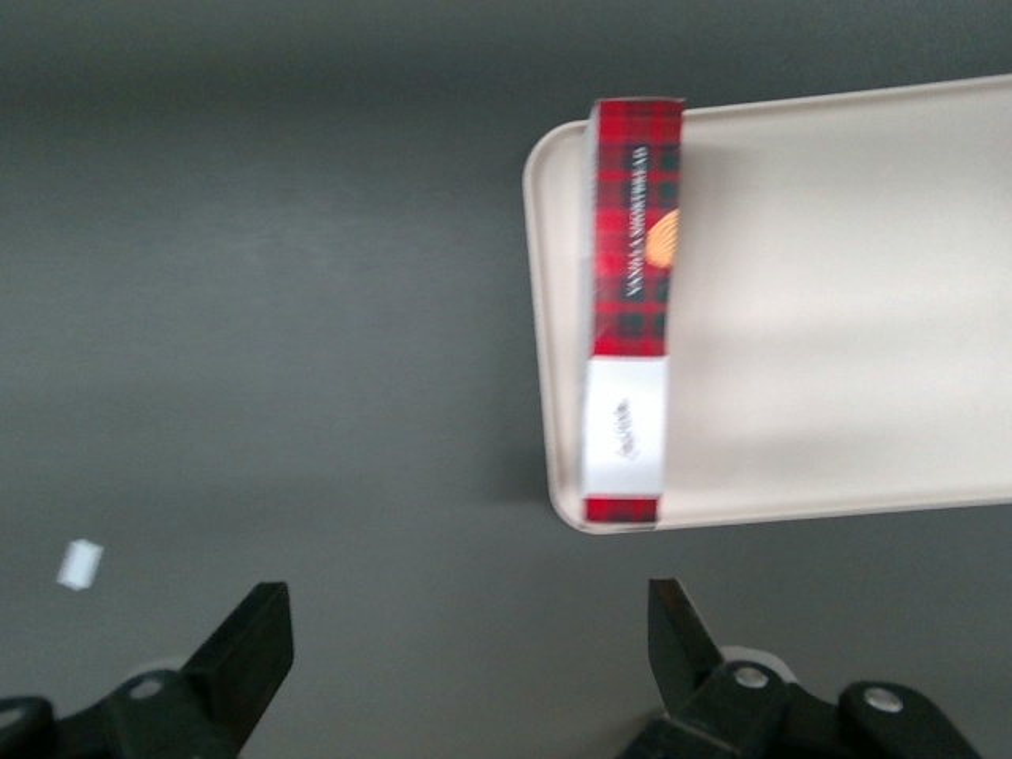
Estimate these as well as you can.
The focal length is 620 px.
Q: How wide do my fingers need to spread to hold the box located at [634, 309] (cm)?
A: 3.6
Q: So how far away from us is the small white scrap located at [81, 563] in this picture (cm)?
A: 45.5
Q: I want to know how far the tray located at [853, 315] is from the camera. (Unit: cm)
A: 39.7
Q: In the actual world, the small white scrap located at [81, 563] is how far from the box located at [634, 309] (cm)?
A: 44.5
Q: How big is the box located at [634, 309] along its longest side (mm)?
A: 224
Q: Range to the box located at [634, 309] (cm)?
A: 30.2
